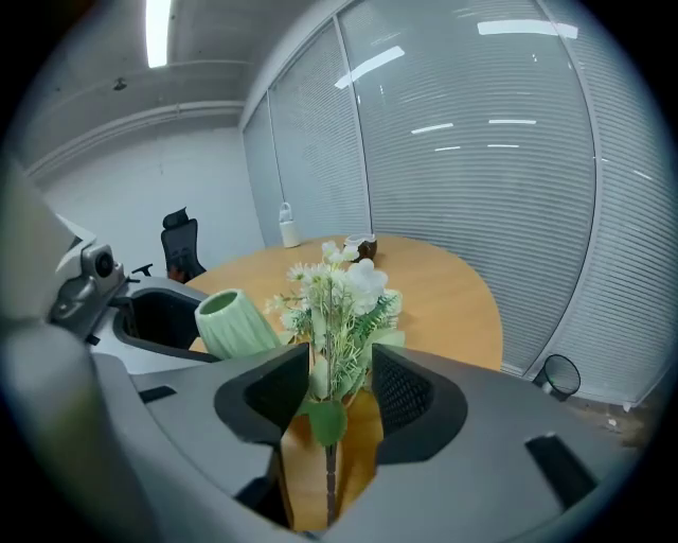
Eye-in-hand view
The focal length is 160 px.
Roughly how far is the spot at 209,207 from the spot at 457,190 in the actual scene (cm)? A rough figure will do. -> 288
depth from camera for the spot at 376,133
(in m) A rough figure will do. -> 0.68
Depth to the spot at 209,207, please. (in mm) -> 1934
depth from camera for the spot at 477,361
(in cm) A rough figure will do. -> 14
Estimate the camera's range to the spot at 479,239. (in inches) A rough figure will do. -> 22
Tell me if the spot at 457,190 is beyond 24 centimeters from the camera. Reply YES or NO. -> YES.
